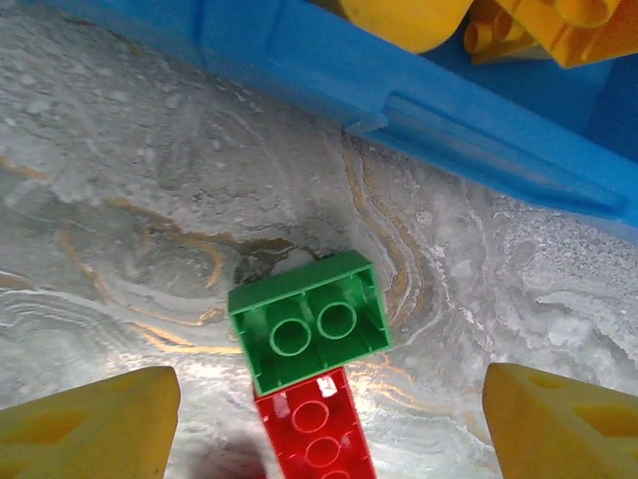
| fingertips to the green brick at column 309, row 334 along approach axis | 33 millimetres |
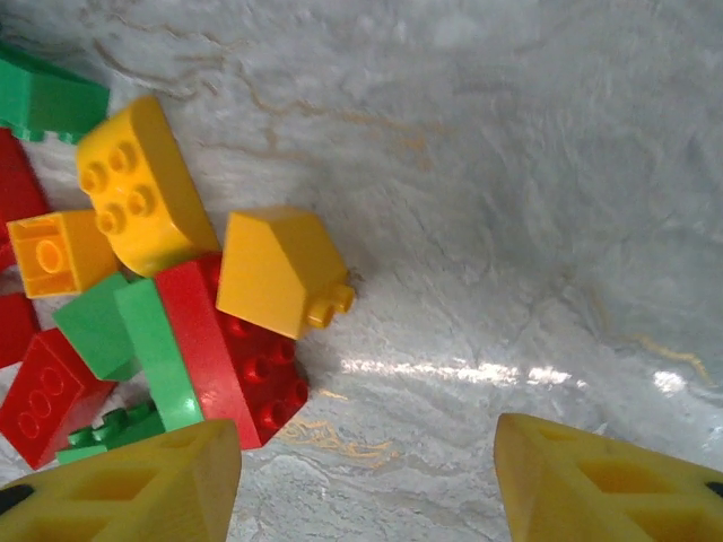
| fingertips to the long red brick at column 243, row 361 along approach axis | 46 millimetres |
